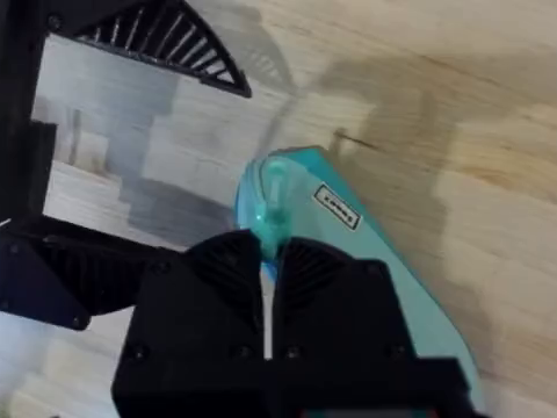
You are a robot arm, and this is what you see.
spatial distance the point at x=309, y=224 to the point at x=228, y=109 (cm): 13.3
spatial distance the point at x=541, y=215 to the point at x=313, y=400 (cm): 26.0
spatial distance the point at x=400, y=137 to the point at x=556, y=191 (cm): 10.8
less depth (the point at x=309, y=224 vs the point at x=400, y=137): point at x=309, y=224
the point at x=541, y=215 camera distance (cm): 29.5
the point at x=228, y=109 z-depth (cm): 31.4
the point at x=313, y=400 camera depth (cm): 10.4
